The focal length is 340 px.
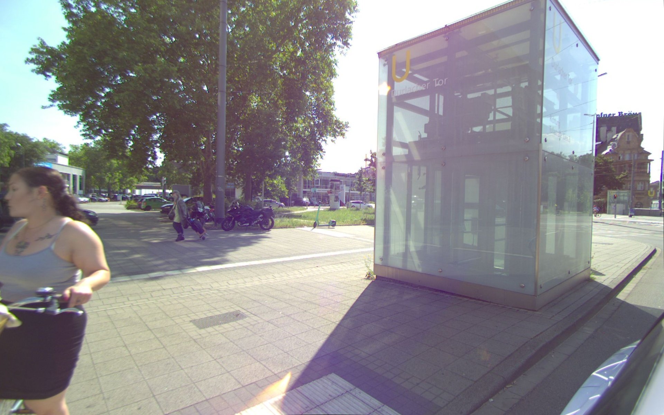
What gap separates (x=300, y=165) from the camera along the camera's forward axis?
3254cm

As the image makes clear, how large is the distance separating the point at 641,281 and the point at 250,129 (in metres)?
15.1

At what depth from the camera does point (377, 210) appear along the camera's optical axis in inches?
258

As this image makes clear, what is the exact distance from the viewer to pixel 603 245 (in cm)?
1270

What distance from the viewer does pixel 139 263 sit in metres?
7.38

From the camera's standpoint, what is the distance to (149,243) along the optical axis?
9.91 meters

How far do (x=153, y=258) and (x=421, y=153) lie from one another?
6.22 meters

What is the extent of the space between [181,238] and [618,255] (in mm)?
12984

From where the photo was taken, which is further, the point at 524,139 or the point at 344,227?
the point at 344,227

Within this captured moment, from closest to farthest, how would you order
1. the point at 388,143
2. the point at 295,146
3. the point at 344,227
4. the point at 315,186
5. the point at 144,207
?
the point at 388,143, the point at 344,227, the point at 295,146, the point at 144,207, the point at 315,186

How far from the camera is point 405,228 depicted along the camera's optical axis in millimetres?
6102

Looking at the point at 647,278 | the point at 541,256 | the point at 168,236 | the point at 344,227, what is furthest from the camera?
the point at 344,227

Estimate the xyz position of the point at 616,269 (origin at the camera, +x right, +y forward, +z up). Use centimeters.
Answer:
(646, 768, -141)

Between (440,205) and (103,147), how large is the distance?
21645mm

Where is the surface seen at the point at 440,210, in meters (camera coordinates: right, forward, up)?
(1.84, 5.63, -0.12)

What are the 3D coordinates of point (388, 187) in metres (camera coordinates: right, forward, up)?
(1.13, 6.36, 0.28)

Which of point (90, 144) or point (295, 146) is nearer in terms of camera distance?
point (90, 144)

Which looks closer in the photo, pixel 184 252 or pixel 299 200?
pixel 184 252

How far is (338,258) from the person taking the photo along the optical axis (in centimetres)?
862

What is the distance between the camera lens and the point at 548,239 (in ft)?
15.4

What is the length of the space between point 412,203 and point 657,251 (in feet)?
36.6

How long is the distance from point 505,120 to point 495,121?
122mm

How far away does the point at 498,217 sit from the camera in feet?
16.2
